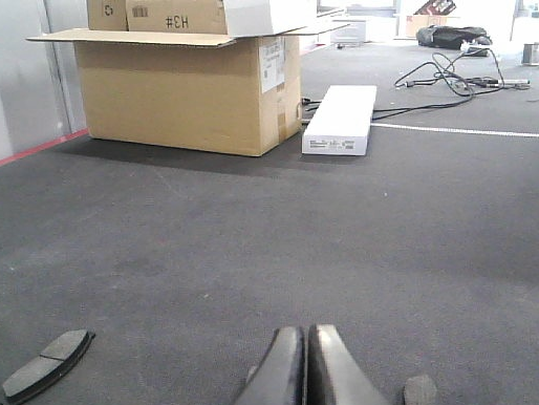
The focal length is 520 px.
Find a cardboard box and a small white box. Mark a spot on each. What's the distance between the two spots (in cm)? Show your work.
Cardboard box: at (154, 88), depth ≈ 113.4 cm
Small white box: at (339, 128), depth ≈ 114.6 cm
Gap across the image ≈ 41.1 cm
Depth gap = 114.6 - 113.4 = 1.2 cm
Total distance = √(gap across the image² + depth gap²) = √(41.1² + 1.2²) = 41.1 cm
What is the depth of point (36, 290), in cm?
64.6
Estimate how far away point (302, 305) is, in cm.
60.7
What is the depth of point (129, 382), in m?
0.495
